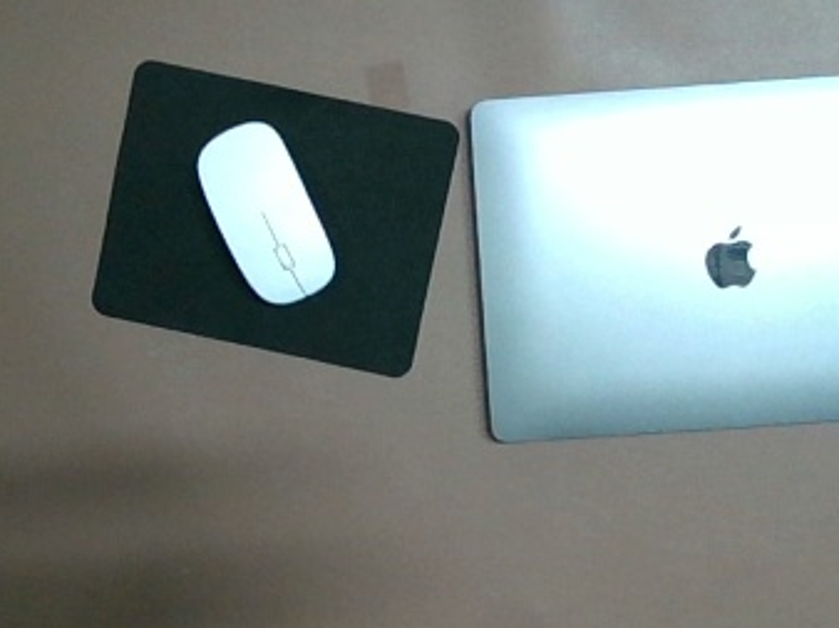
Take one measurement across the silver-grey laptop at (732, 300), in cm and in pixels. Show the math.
Physical span: about 21.0 cm
Edges: (717, 84), (741, 426)
Apparent span = sqrt((741 - 717)^2 + (426 - 84)^2) = 343 px
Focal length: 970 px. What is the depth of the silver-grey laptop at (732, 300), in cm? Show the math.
Depth = focal length * physical span / apparent span = 970 * 21.0 / 343 = 59.4 cm
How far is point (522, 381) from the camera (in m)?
0.600
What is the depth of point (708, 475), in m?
0.608
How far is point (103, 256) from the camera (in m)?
0.609
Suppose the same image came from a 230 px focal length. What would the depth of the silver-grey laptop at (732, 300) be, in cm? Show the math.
Depth = focal length * physical span / apparent span = 230 * 21.0 / 343 = 14.1 cm
